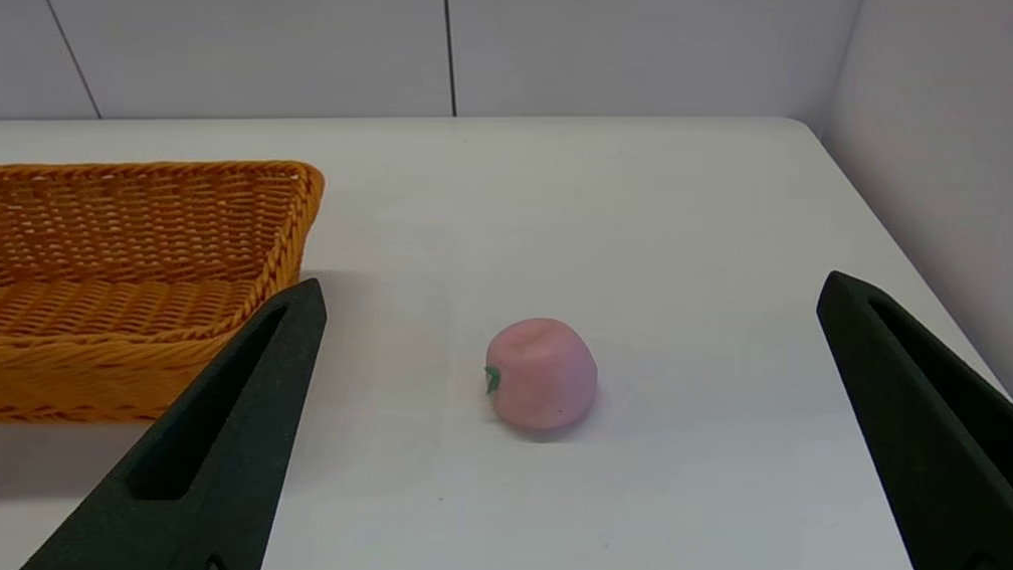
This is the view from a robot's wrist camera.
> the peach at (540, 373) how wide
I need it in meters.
Roughly 0.059 m
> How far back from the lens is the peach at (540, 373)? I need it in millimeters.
Roughly 325 mm
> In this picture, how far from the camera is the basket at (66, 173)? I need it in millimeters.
Roughly 423 mm
